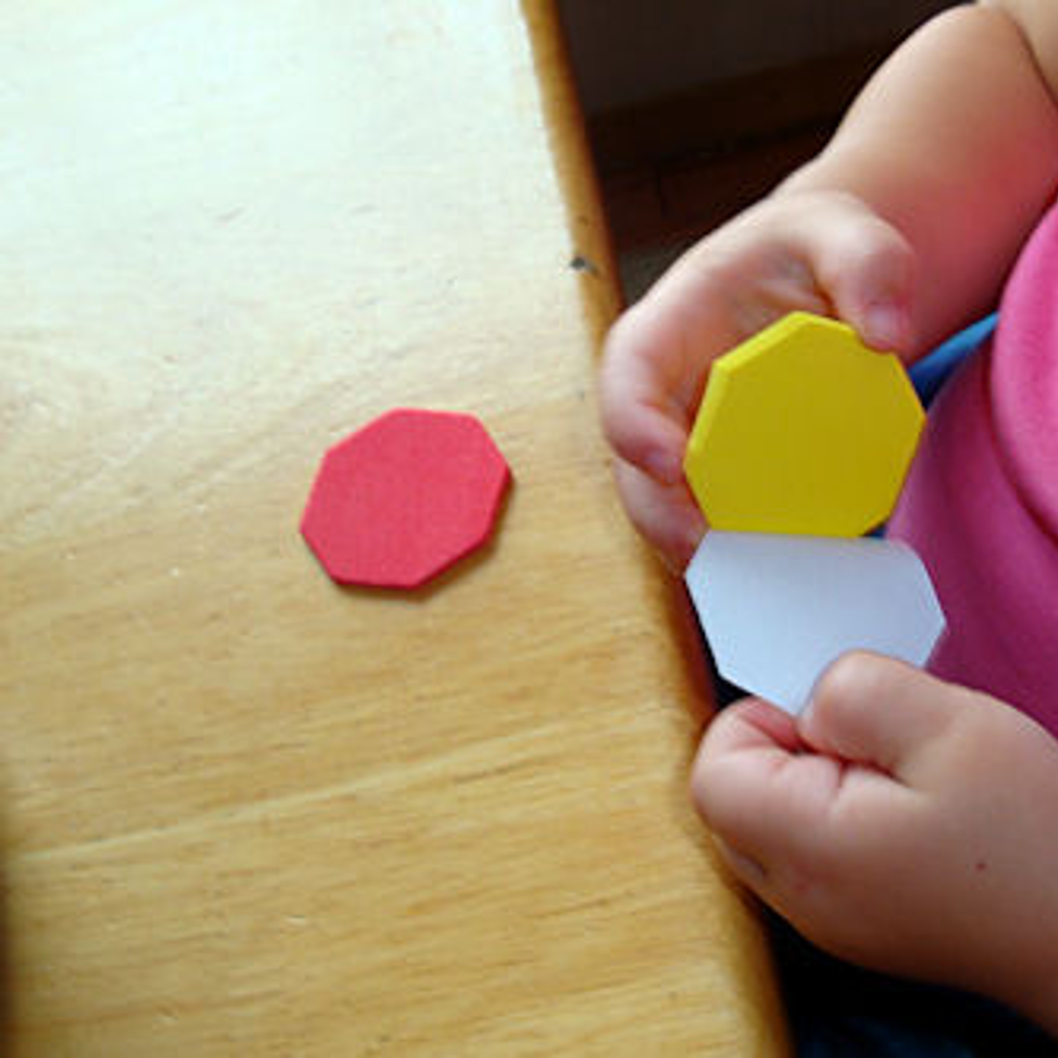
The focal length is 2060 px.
what is distance of the surface at [20, 487] to the camera
Options: 16 centimeters | 39 centimeters | 62 centimeters | 25 centimeters
=> 39 centimeters
How far into the scene is the red foam shape, counting from the camera?
Options: 170 centimeters | 81 centimeters | 39 centimeters
=> 39 centimeters
I want to know how far the surface at [135, 697] is from the hexagon shape toy located at [808, 608].
Options: 20 centimeters | 12 centimeters | 7 centimeters
=> 12 centimeters
i need the depth for the surface at [1024, 760]
Options: 38 centimeters | 23 centimeters
=> 38 centimeters
Is the yellow hexagon block located at [802, 433] more than 26 centimeters from where the picture was taken?
Options: No | Yes
=> Yes
